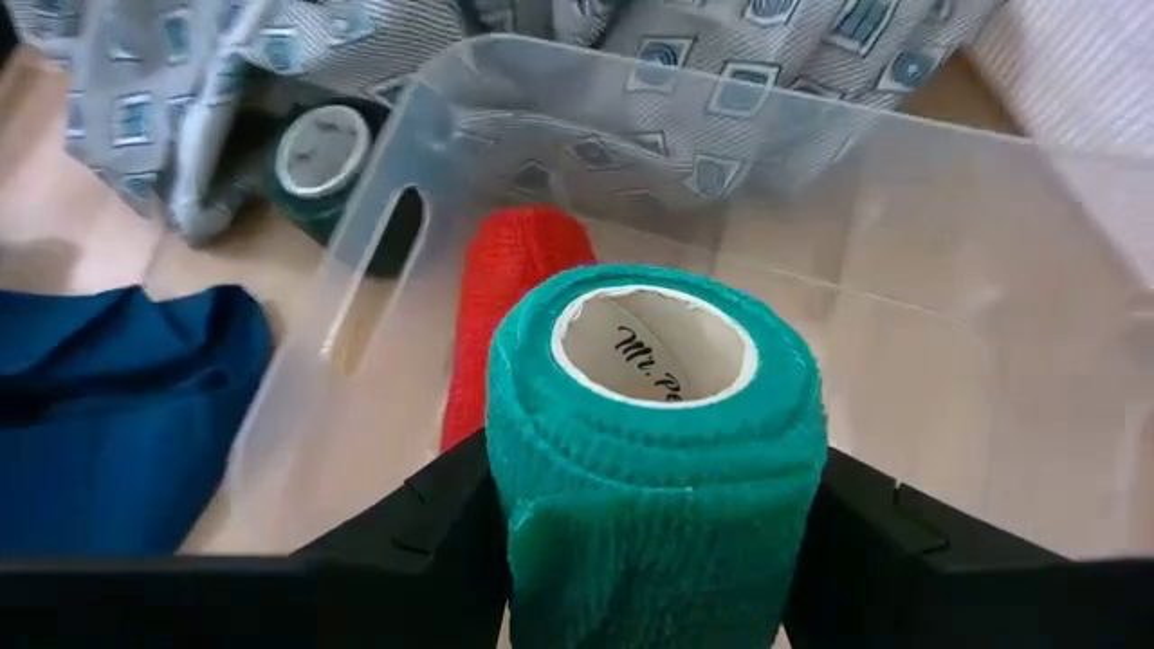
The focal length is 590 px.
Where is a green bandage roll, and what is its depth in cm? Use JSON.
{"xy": [653, 415], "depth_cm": 6.6}
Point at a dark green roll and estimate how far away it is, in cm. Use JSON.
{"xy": [325, 154], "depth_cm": 18.5}
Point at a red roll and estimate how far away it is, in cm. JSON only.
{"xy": [514, 271], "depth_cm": 17.0}
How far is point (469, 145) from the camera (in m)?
0.191
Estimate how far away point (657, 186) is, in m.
0.194
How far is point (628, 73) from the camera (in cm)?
17.9
